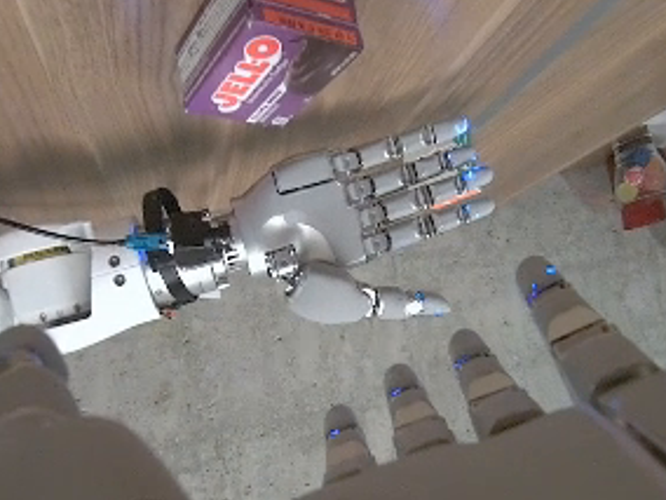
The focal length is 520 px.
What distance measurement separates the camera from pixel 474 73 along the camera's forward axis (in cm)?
43.4

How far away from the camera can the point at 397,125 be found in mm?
499

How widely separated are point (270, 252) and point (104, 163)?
167 millimetres

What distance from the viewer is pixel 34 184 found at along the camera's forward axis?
0.449 meters

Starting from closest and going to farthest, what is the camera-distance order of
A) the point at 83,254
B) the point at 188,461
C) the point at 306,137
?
the point at 83,254 → the point at 306,137 → the point at 188,461

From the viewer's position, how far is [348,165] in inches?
15.96

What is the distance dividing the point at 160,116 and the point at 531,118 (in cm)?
37.2

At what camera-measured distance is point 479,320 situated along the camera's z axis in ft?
3.038

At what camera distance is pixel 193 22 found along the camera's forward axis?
0.980 ft

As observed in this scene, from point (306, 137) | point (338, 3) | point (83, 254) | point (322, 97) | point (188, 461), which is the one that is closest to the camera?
point (338, 3)

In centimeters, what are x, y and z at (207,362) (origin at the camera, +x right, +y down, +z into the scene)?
(-18.4, 15.3, 74.2)

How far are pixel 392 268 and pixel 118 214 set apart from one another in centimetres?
48.0

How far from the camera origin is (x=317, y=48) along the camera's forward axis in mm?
287

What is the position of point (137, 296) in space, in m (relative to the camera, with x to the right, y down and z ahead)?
(-0.145, 0.033, 0.378)

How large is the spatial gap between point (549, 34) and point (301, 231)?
0.224 meters

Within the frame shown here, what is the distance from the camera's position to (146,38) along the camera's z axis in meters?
0.308

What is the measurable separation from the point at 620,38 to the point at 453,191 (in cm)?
16.9

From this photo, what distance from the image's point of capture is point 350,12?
0.970ft

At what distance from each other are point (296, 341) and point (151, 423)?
9.34 inches

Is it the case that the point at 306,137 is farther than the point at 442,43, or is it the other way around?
the point at 306,137

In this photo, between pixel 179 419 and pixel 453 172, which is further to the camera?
pixel 179 419

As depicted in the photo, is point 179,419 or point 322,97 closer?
point 322,97

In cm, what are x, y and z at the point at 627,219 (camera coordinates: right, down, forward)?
(56.9, -4.9, 103.8)
